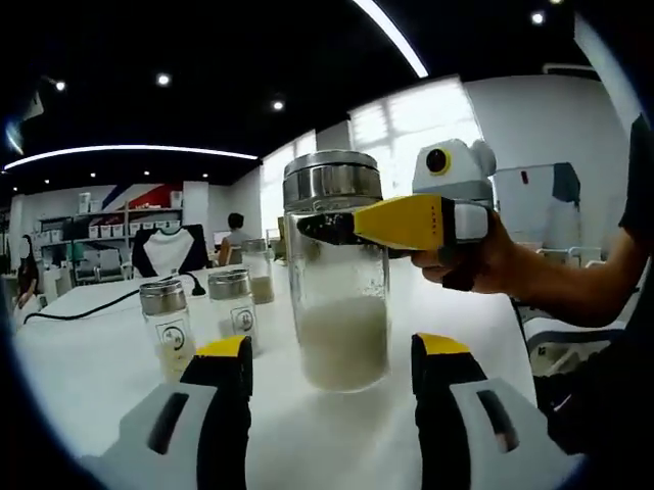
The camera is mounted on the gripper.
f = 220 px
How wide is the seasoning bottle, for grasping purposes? around 0.047 m
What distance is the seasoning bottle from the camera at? around 0.091 m
